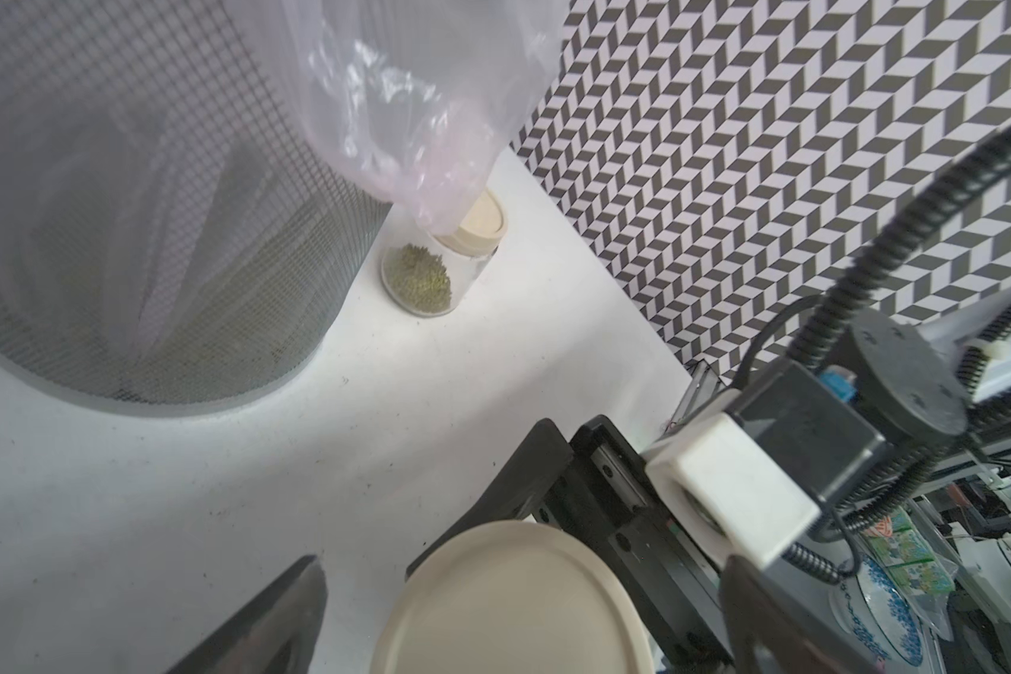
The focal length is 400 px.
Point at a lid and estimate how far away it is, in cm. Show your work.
Pixel: (514, 601)
Edges: (400, 597), (628, 597)
Size in pixels = 628 - 400 = 228 px
Physical size: about 7.1 cm
Distance from the camera = focal length * physical size / size in pixels = 400 * 7.1 / 228 = 12.5 cm
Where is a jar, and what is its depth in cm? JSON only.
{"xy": [431, 267], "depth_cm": 34.1}
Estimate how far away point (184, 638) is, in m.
0.202
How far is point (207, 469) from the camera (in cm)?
24.3
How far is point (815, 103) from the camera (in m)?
0.504
